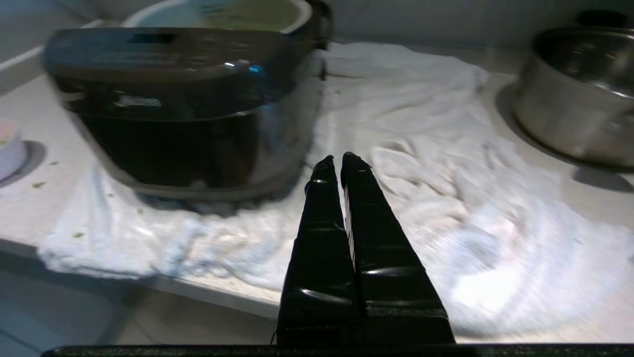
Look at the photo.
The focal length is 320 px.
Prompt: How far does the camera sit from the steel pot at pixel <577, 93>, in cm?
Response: about 41.0 cm

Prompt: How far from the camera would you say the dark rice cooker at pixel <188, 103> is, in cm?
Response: about 26.2 cm

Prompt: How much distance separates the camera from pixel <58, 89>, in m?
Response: about 0.283 m

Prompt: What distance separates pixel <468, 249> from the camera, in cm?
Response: about 28.3 cm

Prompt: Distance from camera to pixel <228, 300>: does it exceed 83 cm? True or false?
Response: false

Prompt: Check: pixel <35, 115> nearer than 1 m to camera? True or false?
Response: true

